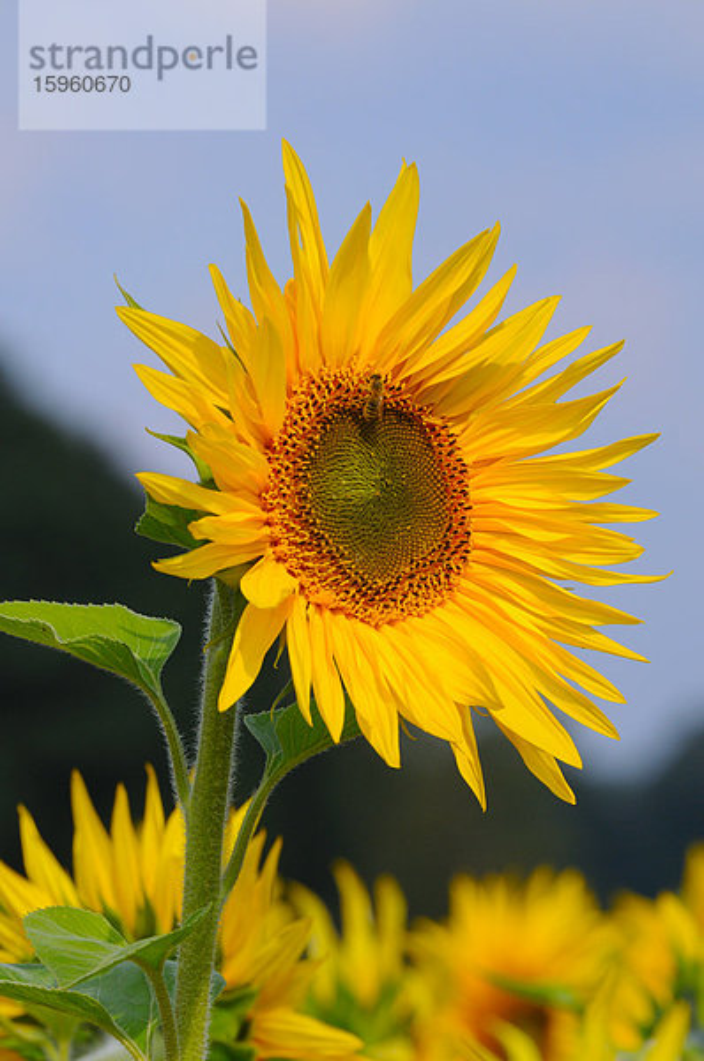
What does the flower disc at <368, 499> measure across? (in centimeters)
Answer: roughly 9.8cm
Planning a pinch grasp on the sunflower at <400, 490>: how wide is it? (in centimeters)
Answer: roughly 25.1cm
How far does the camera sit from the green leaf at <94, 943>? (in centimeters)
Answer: roughly 68.9cm
